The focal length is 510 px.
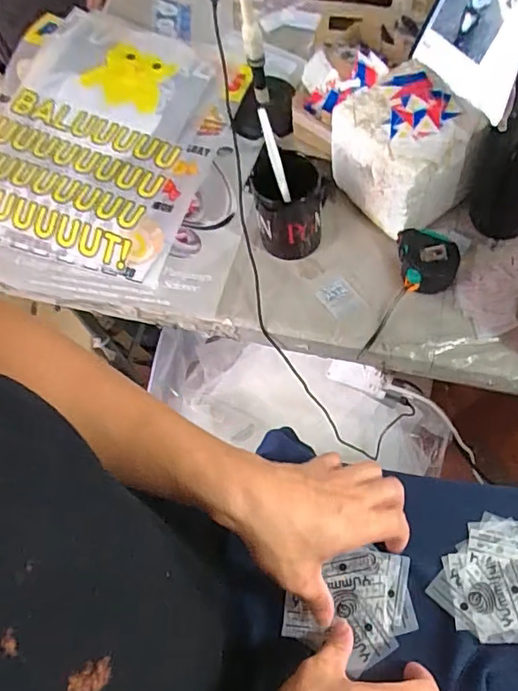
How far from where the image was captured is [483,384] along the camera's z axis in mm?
609

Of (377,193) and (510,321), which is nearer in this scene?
(510,321)

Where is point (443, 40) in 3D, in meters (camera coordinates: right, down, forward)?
(0.242, -0.365, 0.706)

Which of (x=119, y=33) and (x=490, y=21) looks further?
(x=119, y=33)

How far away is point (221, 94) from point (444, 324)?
18.74 inches

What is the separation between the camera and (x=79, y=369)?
347 mm

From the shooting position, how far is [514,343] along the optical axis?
616 millimetres

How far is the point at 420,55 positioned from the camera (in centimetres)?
73.2

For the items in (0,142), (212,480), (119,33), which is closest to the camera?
(212,480)

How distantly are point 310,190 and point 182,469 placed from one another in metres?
0.460

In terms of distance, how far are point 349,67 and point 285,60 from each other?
13.5cm

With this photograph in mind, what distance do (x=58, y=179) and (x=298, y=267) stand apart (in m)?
0.333

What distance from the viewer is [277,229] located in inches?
28.80

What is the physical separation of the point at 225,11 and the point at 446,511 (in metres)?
0.919

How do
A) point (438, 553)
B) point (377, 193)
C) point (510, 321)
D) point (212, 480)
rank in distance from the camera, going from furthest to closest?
point (377, 193), point (510, 321), point (438, 553), point (212, 480)

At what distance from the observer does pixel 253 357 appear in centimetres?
101.1

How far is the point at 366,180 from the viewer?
27.89 inches

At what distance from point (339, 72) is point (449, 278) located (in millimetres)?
362

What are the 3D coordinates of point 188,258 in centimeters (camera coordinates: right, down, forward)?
(-8.1, -10.1, 74.7)

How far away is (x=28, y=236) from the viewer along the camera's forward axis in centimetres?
76.9

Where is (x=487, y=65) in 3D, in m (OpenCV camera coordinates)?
(0.290, -0.329, 0.677)

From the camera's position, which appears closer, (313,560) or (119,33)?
(313,560)

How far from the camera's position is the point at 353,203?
2.529 feet
